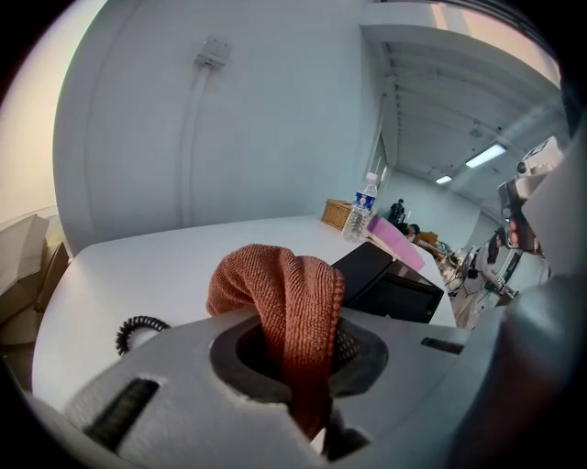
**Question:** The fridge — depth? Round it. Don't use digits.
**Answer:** no fridge visible

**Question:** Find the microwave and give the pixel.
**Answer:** not visible

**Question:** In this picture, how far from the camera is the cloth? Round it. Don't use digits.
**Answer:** seven centimetres

